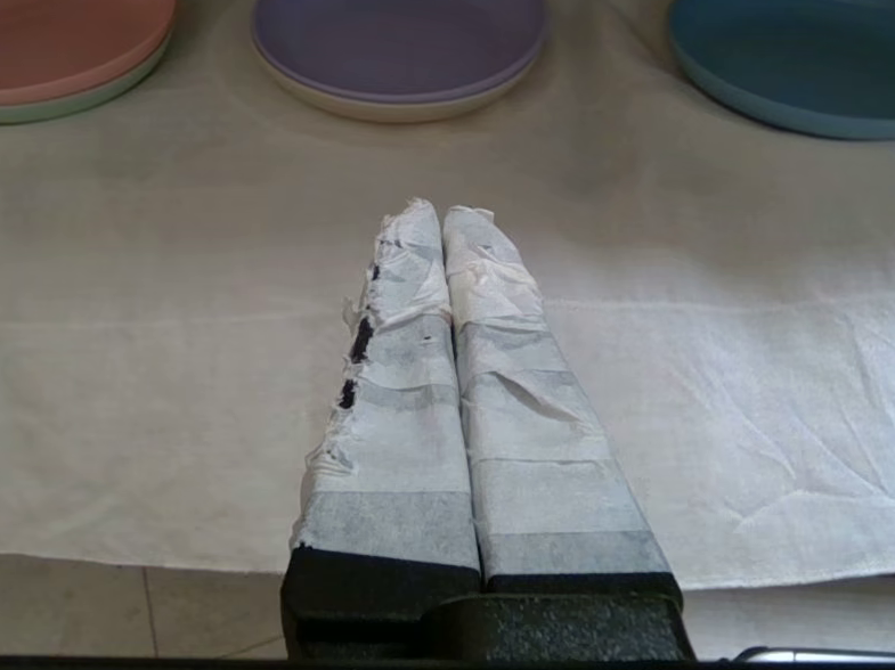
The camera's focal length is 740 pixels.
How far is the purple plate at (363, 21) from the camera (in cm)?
47.1
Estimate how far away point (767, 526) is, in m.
0.403
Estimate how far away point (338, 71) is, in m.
0.454
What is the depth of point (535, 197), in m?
0.409
